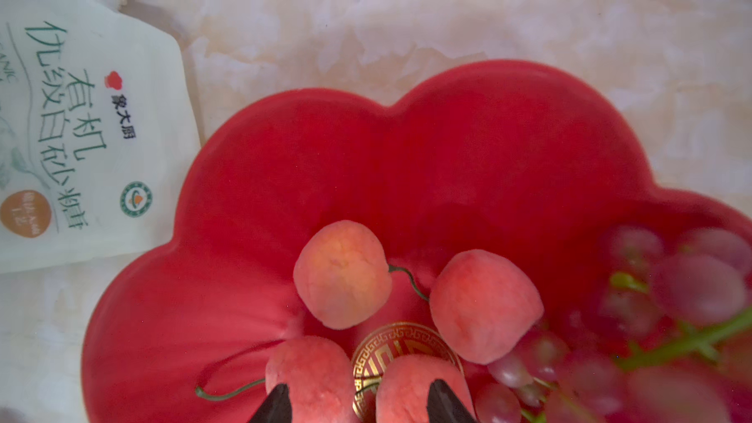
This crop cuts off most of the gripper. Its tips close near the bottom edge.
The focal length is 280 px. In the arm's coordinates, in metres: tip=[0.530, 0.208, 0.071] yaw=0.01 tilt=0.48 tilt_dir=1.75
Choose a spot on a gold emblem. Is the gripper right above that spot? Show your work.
Gold emblem: at (386, 345)
Going straight down, the gripper lands at: (366, 344)
Gap right in the picture ≈ 0.010 m
Gap up in the picture ≈ 0.000 m
Picture right, in the arm's axes = (cos(yaw), sin(yaw)) = (cos(0.01), sin(0.01)) = (1.000, 0.010)
Picture up, in the arm's axes = (-sin(yaw), cos(yaw)) = (-0.010, 1.000)
Move = gap right × picture right + gap up × picture up = 0.010 × (1.000, 0.010) + 0.000 × (-0.010, 1.000) = (0.010, 0.000) m
Target = tip + move = (0.530, 0.208) + (0.010, 0.000) = (0.540, 0.208) m
Distance to move = √(0.010² + 0.000²) = 0.010 m
Lined up (within 0.02 m)? 0.010 < 0.02, so yes
